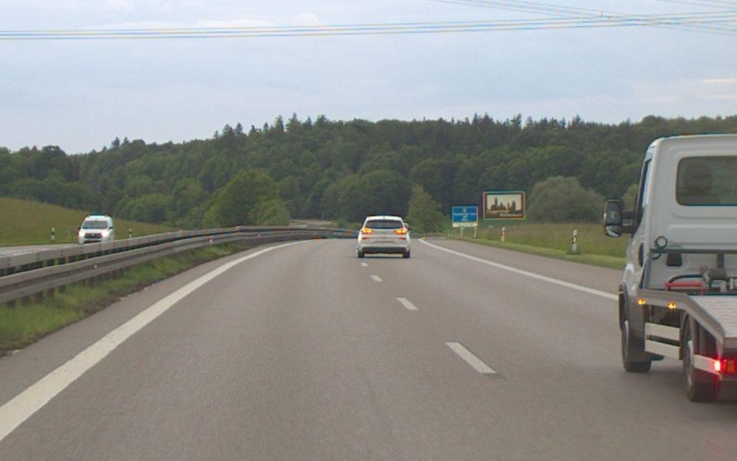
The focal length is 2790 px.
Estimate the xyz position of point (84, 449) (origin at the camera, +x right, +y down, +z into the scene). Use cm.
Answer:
(-177, 136, 1736)

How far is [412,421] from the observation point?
20.0 m

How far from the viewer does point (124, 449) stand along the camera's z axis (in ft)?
57.0

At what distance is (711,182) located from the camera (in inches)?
931

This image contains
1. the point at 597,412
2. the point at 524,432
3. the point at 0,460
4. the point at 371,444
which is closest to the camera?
the point at 0,460

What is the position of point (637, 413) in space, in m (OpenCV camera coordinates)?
(1.98, 1.34, 20.68)

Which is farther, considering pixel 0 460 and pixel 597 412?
pixel 597 412

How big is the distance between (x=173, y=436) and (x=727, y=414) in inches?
184

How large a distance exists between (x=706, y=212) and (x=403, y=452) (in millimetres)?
6828

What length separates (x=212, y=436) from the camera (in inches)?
728

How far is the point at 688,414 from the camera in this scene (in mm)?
20900

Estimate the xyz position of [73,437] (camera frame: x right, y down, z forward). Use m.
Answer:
(-1.94, 1.35, 18.31)

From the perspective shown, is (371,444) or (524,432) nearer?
(371,444)

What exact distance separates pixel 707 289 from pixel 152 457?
25.9 ft

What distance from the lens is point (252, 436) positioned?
1856cm

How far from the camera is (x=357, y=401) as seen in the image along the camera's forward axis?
72.1 feet

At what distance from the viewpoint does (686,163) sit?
2401cm

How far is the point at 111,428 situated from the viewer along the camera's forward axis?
1902 cm

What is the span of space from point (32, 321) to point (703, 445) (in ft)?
54.2

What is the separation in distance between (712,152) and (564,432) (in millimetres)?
5194

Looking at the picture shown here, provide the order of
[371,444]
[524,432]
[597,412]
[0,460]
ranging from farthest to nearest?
[597,412] → [524,432] → [371,444] → [0,460]

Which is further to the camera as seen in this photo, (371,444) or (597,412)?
(597,412)

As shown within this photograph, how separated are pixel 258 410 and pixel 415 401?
5.31ft
